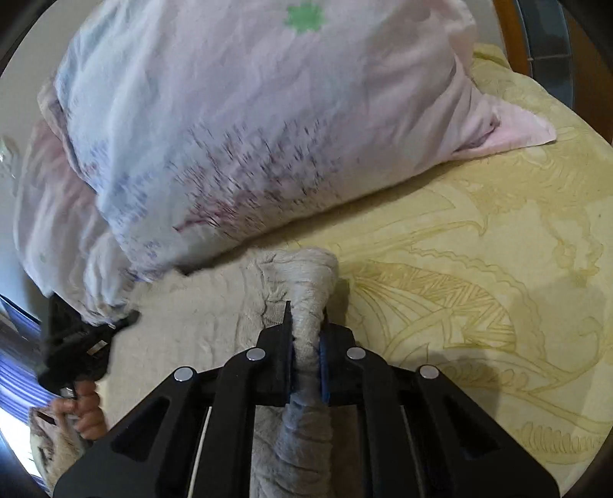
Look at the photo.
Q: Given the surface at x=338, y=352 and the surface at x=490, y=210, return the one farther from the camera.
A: surface at x=490, y=210
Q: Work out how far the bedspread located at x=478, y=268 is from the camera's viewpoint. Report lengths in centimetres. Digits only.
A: 10.5
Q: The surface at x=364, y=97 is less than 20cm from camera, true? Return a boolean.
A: true
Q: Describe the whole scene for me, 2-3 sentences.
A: A black gripper reaches in from the bottom of the frame toward a bunched beige cloth lying on a bed. The bed has a yellow patterned cover, with pale pillows with purple floral prints along the upper left. At the left edge, a person's hand holds another black device near the cloth.
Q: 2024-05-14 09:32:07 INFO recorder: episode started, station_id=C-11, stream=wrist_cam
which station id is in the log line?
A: The station id is C-11.
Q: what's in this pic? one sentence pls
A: A wrist or gripper camera view of black jaws at a crumpled beige cloth on a yellow patterned bed, with floral pillows behind and a hand holding a black device on the left.
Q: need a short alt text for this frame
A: Gripper at beige cloth on a bed
